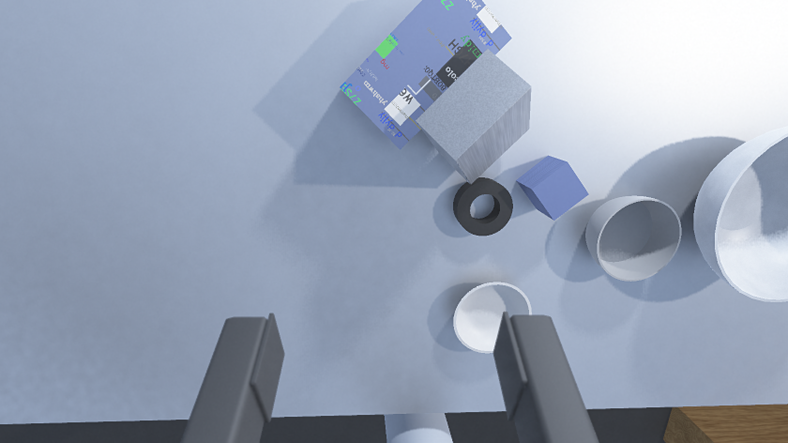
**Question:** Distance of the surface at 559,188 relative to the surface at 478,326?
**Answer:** 0.188 meters

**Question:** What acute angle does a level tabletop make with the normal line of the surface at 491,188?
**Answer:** 90°

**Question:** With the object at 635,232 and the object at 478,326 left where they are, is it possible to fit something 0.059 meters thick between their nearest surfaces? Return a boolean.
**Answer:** true

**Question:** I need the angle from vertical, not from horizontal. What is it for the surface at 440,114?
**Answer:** 58°

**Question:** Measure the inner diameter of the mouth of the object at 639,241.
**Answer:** 0.089 meters

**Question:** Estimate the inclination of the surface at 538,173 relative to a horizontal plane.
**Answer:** 90°

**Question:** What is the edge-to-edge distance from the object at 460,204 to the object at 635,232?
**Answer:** 0.092 meters

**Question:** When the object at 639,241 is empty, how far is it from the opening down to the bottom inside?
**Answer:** 0.034 meters

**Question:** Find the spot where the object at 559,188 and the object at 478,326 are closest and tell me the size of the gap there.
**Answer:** 0.085 meters

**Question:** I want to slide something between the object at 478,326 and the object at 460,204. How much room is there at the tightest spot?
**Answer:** 0.054 meters

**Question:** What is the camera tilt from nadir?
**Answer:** 18°

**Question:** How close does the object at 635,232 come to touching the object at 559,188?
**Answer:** 0.039 meters

